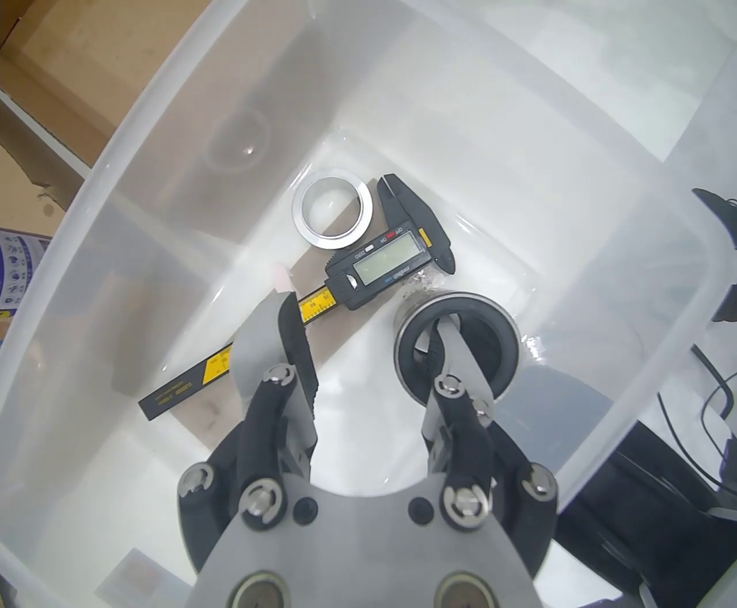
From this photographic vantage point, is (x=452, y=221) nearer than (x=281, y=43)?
No

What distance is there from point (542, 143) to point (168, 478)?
0.353m

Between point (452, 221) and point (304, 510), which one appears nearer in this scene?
point (304, 510)

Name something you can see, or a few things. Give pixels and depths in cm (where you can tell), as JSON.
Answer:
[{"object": "digital caliper", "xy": [383, 266], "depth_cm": 16.6}, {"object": "silver ring", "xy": [331, 209]}, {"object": "black bearing ring", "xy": [502, 346]}, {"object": "clear plastic bin", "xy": [110, 173]}]

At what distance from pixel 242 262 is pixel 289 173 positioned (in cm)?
6.6

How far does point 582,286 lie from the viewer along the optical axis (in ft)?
0.572

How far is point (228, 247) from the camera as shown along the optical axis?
0.567 feet

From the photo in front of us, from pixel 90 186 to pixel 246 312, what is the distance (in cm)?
10.9

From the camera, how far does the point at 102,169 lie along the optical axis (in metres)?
0.087

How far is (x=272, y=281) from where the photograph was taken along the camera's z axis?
186 mm

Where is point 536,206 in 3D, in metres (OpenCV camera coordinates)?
(0.114, -0.070, 0.175)

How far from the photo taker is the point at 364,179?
0.180 metres

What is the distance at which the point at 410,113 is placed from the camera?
0.583ft

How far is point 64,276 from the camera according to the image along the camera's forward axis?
0.093 m

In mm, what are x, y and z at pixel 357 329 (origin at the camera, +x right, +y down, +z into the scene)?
(-2, 10, 184)

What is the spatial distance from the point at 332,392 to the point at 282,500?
0.422ft

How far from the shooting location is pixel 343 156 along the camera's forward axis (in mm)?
181
